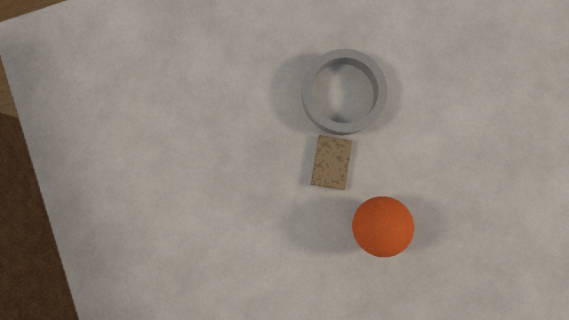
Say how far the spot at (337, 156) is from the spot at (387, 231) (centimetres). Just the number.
11
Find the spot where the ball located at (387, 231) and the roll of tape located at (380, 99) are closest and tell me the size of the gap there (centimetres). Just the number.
8
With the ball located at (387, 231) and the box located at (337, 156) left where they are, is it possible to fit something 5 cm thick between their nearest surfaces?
no
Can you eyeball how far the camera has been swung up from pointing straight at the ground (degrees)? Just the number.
5
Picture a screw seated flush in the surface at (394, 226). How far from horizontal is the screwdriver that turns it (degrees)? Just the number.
81
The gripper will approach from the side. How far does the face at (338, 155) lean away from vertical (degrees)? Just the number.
90
